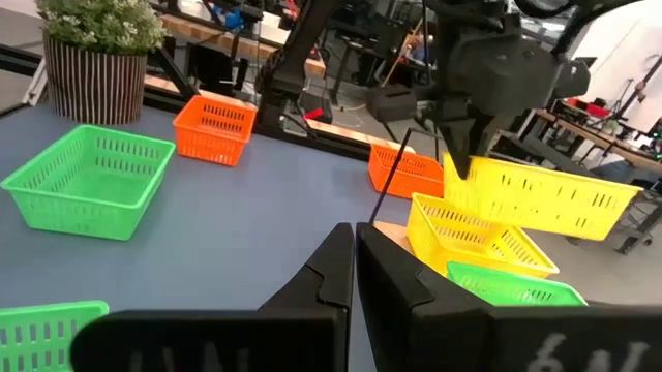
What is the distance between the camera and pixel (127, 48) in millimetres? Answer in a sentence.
The scene depth at pixel (127, 48) is 489 millimetres.
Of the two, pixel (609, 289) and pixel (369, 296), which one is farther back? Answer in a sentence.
Seen from the camera, of pixel (609, 289) and pixel (369, 296) the further one is pixel (609, 289).
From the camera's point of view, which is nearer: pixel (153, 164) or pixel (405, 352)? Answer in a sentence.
Of pixel (153, 164) and pixel (405, 352), the camera is closer to pixel (405, 352).
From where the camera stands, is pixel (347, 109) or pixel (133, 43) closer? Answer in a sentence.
In the comparison between pixel (347, 109) and pixel (133, 43), the closer to the camera is pixel (133, 43).
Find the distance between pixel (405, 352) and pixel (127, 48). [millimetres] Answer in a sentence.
In the real scene, pixel (405, 352) and pixel (127, 48) are separated by 576 millimetres, point to point.
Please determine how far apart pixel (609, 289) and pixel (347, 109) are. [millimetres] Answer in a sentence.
A string stretched from pixel (609, 289) to pixel (347, 109) would measure 2961 millimetres.
